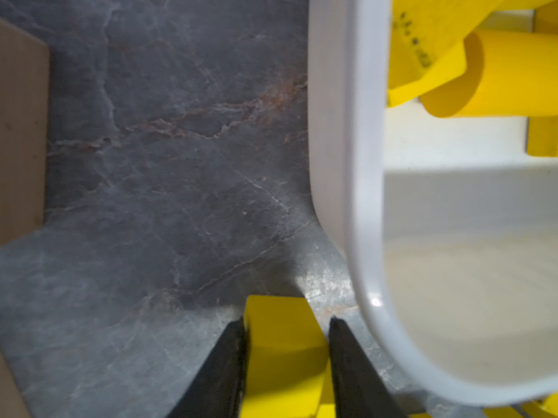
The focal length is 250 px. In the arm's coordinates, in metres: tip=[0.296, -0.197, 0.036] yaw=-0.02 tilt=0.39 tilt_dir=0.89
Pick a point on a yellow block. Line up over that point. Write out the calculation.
Yellow block: pixel (287, 367)
Spot straight below the gripper: (281, 335)
Offset right in the image ~ 0.000 m
Offset up in the image ~ -0.004 m
Image right, in the arm's axes = (cos(yaw), sin(yaw)) = (cos(-0.02), sin(-0.02)) = (1.000, -0.020)
Image up, in the arm's axes = (-sin(yaw), cos(yaw)) = (0.020, 1.000)
Move = offset right * image right + offset up * image up = 0.000 * (1.000, -0.020) + (-0.004) * (0.020, 1.000) = (0.000, -0.004) m
New position = tip + move = (0.296, -0.197) + (0.000, -0.004) = (0.296, -0.201) m
Length of the move = sqrt(0.000**2 + (-0.004)**2) = 0.004 m
Lined up before moving (within 0.02 m)? 0.004 < 0.02, so yes
